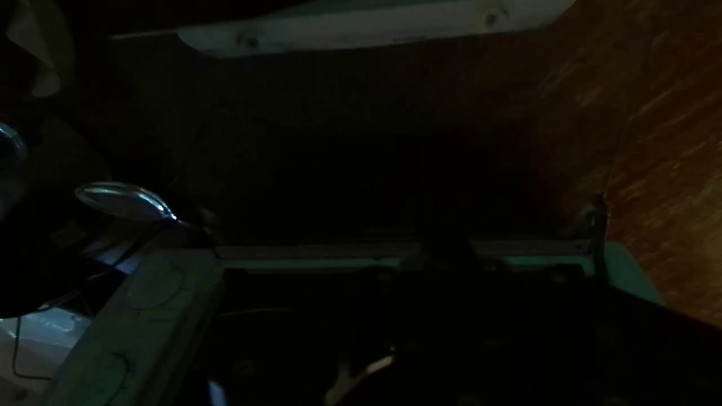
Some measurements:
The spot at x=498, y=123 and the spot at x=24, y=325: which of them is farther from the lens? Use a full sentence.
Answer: Of the spot at x=498, y=123 and the spot at x=24, y=325, the one sitting further away is the spot at x=24, y=325.
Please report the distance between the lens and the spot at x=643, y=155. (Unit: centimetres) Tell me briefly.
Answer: The depth of the spot at x=643, y=155 is 26.7 cm.
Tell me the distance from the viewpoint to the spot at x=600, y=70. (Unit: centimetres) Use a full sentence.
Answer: The spot at x=600, y=70 appears at a camera distance of 23.7 cm.
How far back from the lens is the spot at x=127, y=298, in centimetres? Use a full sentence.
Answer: The camera is separated from the spot at x=127, y=298 by 29.6 cm.
